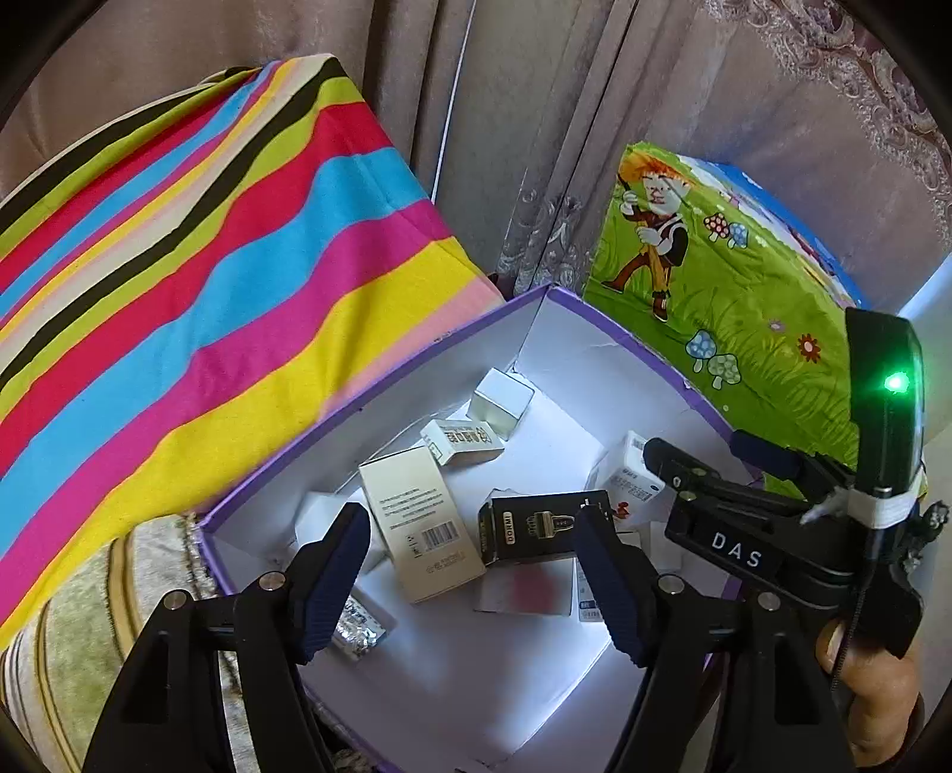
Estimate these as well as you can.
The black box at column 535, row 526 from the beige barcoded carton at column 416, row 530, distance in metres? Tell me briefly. Looks like 0.072 m.
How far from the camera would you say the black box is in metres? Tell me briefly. About 0.208 m from the camera.
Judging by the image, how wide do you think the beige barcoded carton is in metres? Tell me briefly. Roughly 0.051 m.
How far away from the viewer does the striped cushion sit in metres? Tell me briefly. Close to 0.208 m.
